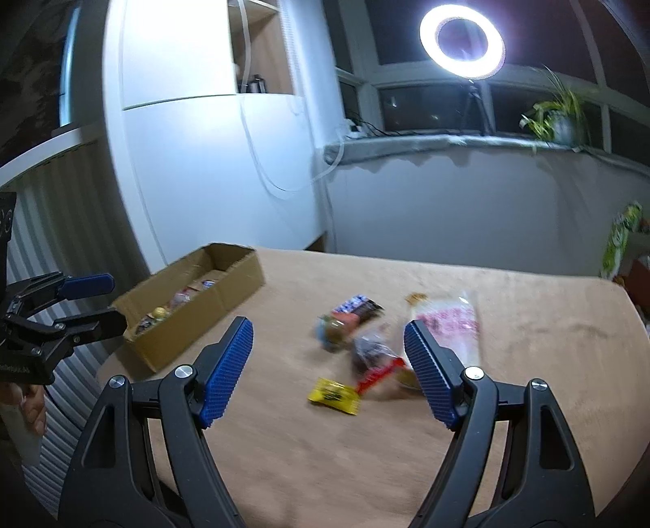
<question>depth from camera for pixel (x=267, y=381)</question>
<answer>Roughly 242 millimeters.</answer>
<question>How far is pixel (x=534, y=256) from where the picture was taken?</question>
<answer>Roughly 617 millimeters.</answer>
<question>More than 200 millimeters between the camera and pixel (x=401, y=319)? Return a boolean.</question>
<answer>True</answer>
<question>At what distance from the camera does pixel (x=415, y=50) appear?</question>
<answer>Roughly 1020 millimeters.</answer>
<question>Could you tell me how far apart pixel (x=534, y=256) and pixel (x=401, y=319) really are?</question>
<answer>Roughly 678 millimeters.</answer>
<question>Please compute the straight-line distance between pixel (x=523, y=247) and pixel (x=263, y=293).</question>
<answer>Roughly 784 millimeters.</answer>
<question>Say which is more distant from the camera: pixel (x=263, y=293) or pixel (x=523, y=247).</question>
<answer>Pixel (x=523, y=247).</answer>
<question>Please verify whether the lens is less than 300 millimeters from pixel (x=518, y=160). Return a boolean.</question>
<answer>False</answer>
